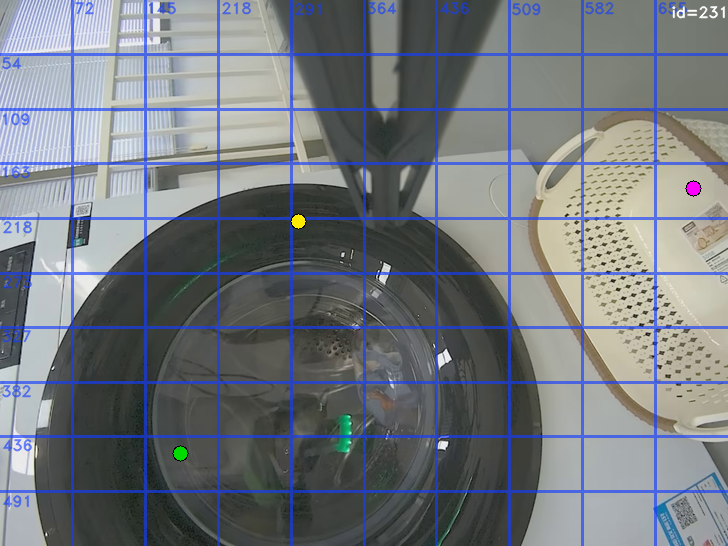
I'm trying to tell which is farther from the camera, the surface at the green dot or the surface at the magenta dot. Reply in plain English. For the surface at the green dot versus the surface at the magenta dot, the deeper object is the surface at the magenta dot.
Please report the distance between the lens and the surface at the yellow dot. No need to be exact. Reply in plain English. The surface at the yellow dot has a depth from the camera of 43 cm.
